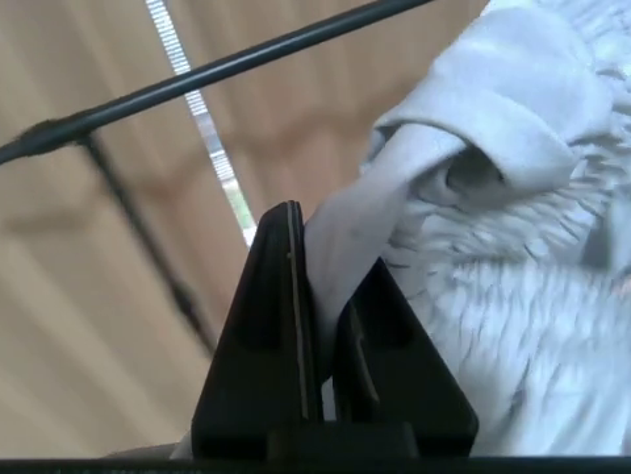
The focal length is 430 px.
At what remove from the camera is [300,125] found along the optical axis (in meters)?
0.72

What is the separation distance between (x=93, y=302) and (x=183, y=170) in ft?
1.07

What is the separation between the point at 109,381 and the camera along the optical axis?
0.91m

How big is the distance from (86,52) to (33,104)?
0.356 feet

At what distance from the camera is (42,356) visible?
0.83 meters

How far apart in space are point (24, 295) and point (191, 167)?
1.304ft

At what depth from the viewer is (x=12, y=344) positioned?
31.10 inches

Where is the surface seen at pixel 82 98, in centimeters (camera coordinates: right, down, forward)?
(-34.5, -20.6, 60.6)

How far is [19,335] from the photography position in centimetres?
78.4

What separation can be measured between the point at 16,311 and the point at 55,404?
28.1 centimetres

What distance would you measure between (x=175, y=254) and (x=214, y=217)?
119 millimetres

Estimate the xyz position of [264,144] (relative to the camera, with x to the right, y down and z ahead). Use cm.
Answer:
(-8.8, -15.8, 72.8)

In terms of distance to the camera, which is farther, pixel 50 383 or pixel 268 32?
pixel 50 383

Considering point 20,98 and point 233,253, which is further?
point 233,253

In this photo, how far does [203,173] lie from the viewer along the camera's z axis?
70.6 centimetres

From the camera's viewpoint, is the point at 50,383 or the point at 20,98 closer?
the point at 20,98

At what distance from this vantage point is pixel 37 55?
559mm

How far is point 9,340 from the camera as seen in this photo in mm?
784

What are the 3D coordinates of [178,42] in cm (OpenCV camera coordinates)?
(-19.6, -27.7, 59.7)

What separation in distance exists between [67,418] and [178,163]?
2.248 feet

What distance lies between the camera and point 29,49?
0.55 m
